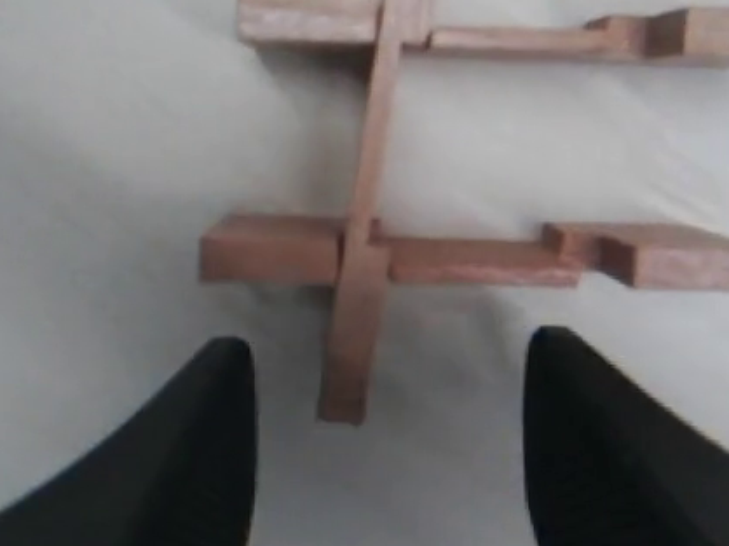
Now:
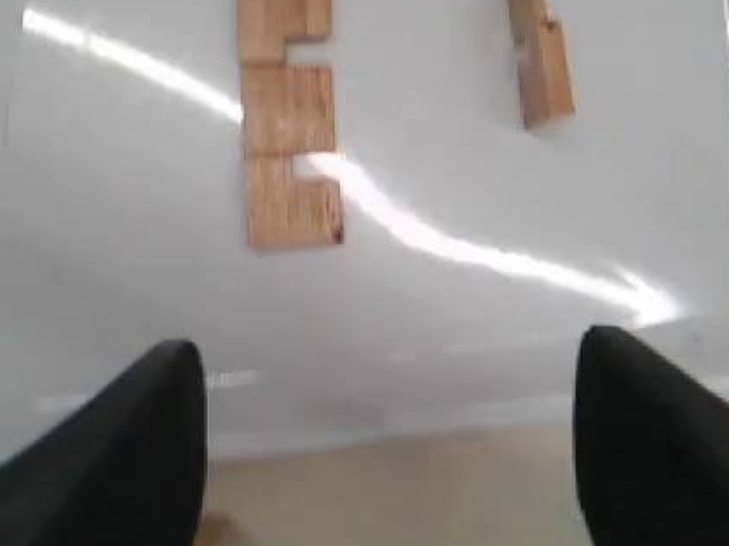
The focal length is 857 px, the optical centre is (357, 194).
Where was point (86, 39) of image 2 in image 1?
out of view
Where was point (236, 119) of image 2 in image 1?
out of view
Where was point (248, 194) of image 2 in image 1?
out of view
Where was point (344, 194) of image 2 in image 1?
out of view
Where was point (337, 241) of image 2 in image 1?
out of view
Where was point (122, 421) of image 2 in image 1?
on the gripper
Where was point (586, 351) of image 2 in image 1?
on the gripper
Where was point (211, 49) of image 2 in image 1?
out of view
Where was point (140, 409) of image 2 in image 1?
on the gripper
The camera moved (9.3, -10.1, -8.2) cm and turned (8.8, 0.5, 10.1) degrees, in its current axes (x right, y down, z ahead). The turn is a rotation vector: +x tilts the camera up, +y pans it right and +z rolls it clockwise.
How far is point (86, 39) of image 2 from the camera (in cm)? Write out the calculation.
Match in image 1: out of view, so can't triangulate
Depth by eye ≈ 22.7 cm
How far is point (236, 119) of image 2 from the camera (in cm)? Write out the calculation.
Match in image 1: out of view, so can't triangulate
Depth by eye ≈ 22.9 cm
